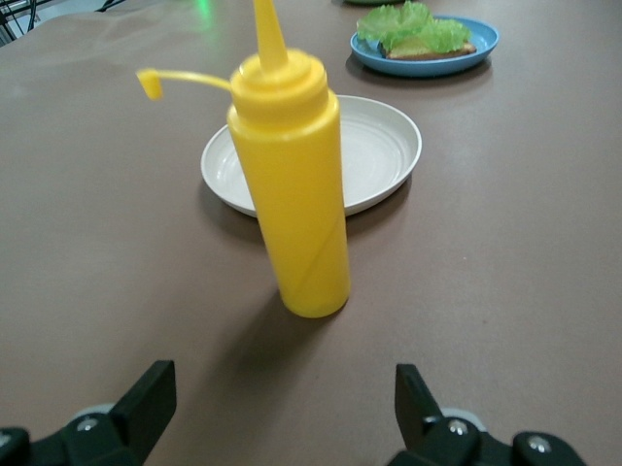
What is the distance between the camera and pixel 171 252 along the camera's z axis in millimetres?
292

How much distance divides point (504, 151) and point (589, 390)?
0.224 meters

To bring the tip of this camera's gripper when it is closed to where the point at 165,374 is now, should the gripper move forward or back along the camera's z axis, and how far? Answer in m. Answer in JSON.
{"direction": "back", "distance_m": 0.024}

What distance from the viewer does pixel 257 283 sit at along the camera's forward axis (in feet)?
0.858

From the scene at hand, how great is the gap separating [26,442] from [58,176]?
0.367 m

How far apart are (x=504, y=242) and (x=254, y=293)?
181 mm

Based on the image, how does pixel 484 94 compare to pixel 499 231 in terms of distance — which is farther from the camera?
pixel 484 94

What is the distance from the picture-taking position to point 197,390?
21.0 centimetres

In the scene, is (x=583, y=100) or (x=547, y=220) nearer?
(x=547, y=220)

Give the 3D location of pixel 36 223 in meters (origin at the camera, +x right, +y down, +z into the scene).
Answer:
(-0.250, -0.010, 0.336)

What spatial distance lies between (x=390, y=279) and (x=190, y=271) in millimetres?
144

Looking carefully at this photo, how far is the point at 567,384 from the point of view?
0.193m

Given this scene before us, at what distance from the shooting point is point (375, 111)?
38.1 cm

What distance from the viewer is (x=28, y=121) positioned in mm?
496

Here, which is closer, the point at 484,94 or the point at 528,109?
the point at 528,109

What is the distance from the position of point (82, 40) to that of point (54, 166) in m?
0.512

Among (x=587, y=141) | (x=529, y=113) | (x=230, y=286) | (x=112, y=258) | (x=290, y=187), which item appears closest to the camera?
(x=290, y=187)

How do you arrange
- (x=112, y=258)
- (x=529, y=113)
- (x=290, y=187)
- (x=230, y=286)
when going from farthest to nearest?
(x=529, y=113) > (x=112, y=258) > (x=230, y=286) > (x=290, y=187)

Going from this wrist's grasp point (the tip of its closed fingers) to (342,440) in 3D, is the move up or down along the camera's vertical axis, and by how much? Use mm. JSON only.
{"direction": "down", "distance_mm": 41}

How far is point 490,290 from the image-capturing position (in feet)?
0.784

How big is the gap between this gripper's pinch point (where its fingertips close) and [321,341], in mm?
63

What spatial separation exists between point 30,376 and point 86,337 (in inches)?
1.37

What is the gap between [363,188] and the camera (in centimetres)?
31.7

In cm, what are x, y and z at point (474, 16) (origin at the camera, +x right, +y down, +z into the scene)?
(27.5, -37.1, 63.5)

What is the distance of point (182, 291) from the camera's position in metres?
0.263

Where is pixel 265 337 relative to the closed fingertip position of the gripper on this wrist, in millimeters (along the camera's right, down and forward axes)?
(-18, 3, 66)

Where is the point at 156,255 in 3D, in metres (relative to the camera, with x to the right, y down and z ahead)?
(-0.122, 0.017, 0.292)
